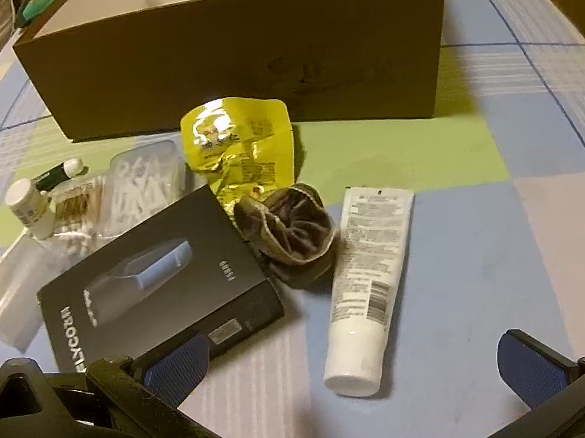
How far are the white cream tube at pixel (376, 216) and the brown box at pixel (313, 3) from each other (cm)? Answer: My estimate is 14.5cm.
